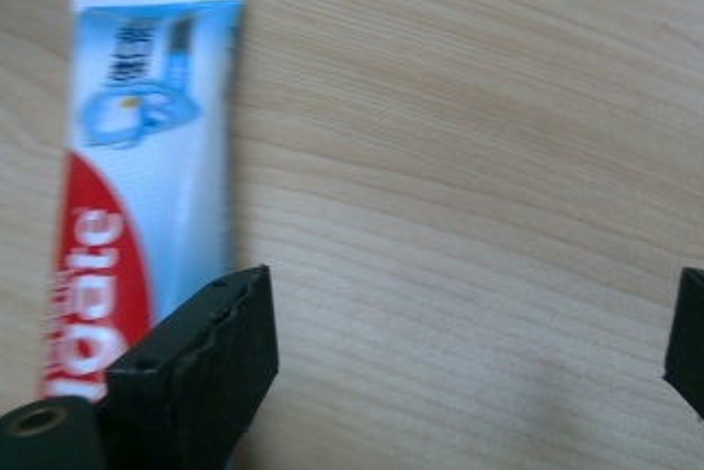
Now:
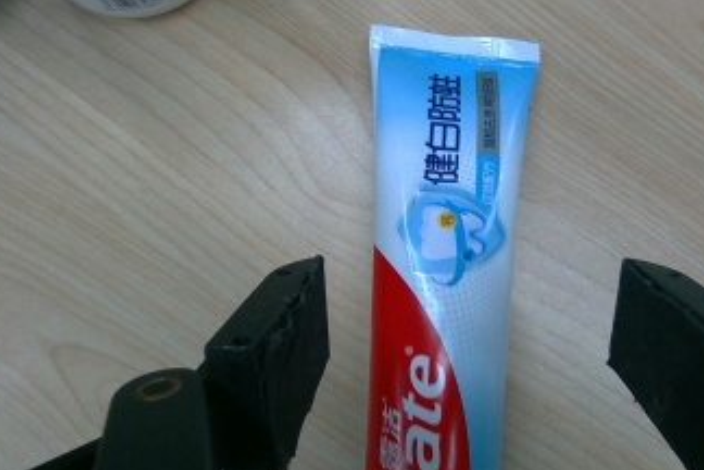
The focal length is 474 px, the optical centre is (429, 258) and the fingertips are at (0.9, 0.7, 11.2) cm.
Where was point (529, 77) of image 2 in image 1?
[230, 9]
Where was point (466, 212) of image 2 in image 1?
[150, 93]
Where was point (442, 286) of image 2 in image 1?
[116, 150]
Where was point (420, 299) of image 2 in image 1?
[93, 165]
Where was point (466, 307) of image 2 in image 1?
[144, 164]
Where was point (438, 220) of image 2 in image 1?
[120, 104]
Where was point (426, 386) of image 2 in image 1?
[96, 235]
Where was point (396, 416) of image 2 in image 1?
[62, 275]
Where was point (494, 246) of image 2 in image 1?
[185, 117]
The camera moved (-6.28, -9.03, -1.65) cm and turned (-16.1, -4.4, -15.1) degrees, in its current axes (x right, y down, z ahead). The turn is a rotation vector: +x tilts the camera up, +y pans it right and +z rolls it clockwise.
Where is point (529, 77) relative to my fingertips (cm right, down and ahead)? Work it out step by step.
Same point in image 1: (230, 9)
Lens distortion: small
Corrected for the turn = (230, 9) rotated by (16.1, 4.4, 15.1) degrees = (335, -238)
Disparity in y = -238 - 77 = -315 px
Pixels from centre = -238 - 258 = -496 px
Depth = (focal length · move down - pixels from centre · move ahead) / disparity = (474 · (-9.03) - (-496) · (-1.65)) / (-315) = (-4280.22 - 818.4) / (-315) = -5098.62 / (-315) = 16.2 cm
Right of the camera = (x - centre x) · depth / focal length = (529 - 429) · 16.2 / 474 = 3.4 cm
Down from the camera = (y - centre y) · depth / focal length = (77 - 258) · 16.2 / 474 = -6.2 cm
Offset = (right, down, depth) - fingertips = (3.4, -6.2, 16.2) - (0.9, 0.7, 11.2) = (2.5, -6.9, 5.0) cm
Would the fingertips close on that exact spot? no
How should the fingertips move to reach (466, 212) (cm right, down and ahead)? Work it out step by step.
Same point in image 1: (150, 93)
Lens distortion: small
Corrected for the turn = (150, 93) rotated by (16.1, 4.4, 15.1) degrees = (230, -142)
Disparity in y = -142 - 212 = -354 px
Pixels from centre = -142 - 258 = -400 px
Depth = (focal length · move down - pixels from centre · move ahead) / disparity = (474 · (-9.03) - (-400) · (-1.65)) / (-354) = (-4280.22 - 660) / (-354) = -4940.22 / (-354) = 14.0 cm
Right of the camera = (x - centre x) · depth / focal length = (466 - 429) · 14.0 / 474 = 1.1 cm
Down from the camera = (y - centre y) · depth / focal length = (212 - 258) · 14.0 / 474 = -1.4 cm
Offset = (right, down, depth) - fingertips = (1.1, -1.4, 14.0) - (0.9, 0.7, 11.2) = (0.2, -2.1, 2.8) cm
Would the fingertips close on that exact spot? no
